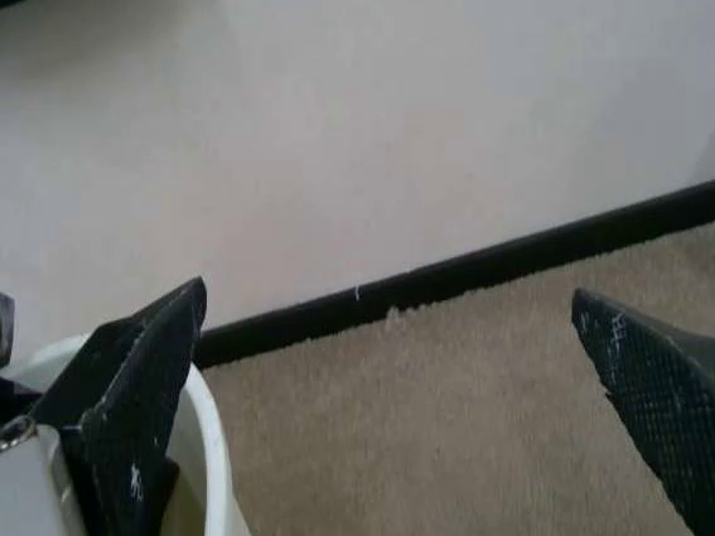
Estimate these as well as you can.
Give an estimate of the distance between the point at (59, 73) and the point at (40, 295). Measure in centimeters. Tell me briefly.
Around 25.1 cm, point to point.
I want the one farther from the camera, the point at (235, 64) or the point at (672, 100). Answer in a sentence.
My answer is the point at (672, 100).
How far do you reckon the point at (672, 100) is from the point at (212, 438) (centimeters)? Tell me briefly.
~60.9 cm
